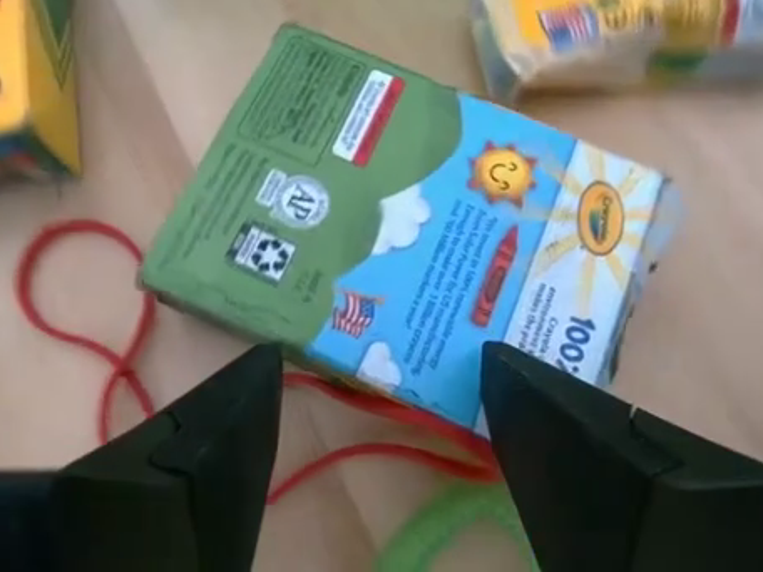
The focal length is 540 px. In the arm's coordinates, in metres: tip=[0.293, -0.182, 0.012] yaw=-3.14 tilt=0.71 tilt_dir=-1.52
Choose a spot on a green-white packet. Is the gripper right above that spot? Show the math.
Green-white packet: pixel (405, 229)
Going straight down, the gripper lands at: (385, 370)
Gap right in the image: about 0.005 m
Gap up in the image: about 0.029 m
Image right, in the arm's axes = (cos(yaw), sin(yaw)) = (cos(-3.14), sin(-3.14)) = (-1.000, -0.002)
Image up, in the arm's axes = (-sin(yaw), cos(yaw)) = (0.002, -1.000)
Move = gap right * image right + gap up * image up = 0.005 * (-1.000, -0.002) + 0.029 * (0.002, -1.000) = (-0.005, -0.029) m
Target = tip + move = (0.293, -0.182) + (-0.005, -0.029) = (0.288, -0.211) m
Distance to move = sqrt((-0.005)^2 + (-0.029)^2) = 0.029 m
Lined up (within 0.02 m)? 0.029 >= 0.02, so no
